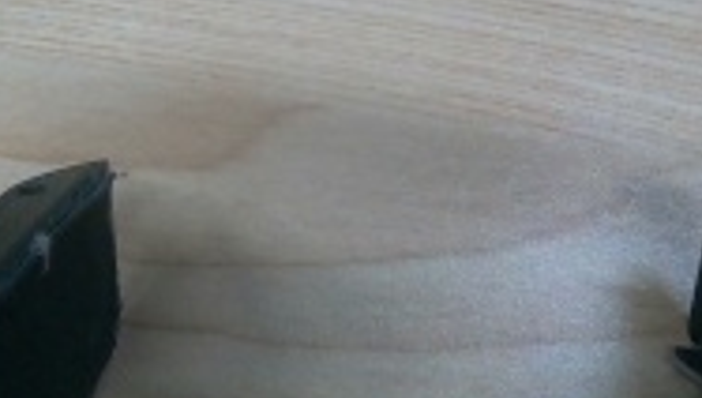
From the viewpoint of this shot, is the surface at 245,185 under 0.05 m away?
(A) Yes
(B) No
B
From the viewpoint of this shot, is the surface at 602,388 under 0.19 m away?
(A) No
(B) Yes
B
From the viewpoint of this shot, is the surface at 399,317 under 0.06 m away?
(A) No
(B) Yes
A
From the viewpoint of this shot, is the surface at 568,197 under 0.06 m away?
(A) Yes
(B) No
B
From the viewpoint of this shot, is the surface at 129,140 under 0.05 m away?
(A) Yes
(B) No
B
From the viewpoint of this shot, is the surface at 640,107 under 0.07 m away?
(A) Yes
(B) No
B
